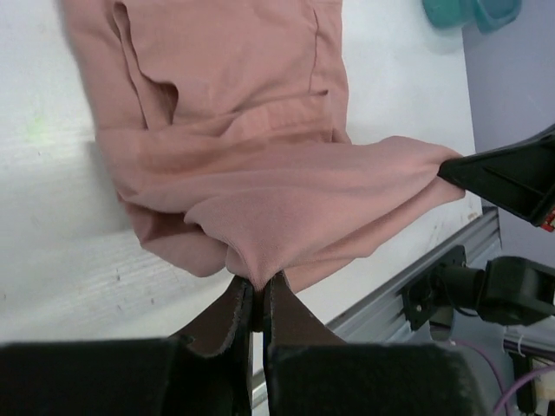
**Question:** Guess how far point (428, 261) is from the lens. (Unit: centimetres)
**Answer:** 53.1 centimetres

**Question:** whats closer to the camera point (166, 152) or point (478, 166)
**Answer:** Point (166, 152)

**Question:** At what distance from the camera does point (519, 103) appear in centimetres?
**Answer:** 64.6 centimetres

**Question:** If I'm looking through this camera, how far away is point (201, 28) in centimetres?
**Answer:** 27.3 centimetres

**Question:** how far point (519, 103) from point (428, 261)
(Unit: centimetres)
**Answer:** 38.4 centimetres

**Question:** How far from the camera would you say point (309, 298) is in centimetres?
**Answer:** 36.4 centimetres

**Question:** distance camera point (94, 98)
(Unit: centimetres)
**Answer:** 23.1 centimetres

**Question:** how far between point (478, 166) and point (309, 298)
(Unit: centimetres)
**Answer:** 20.7 centimetres

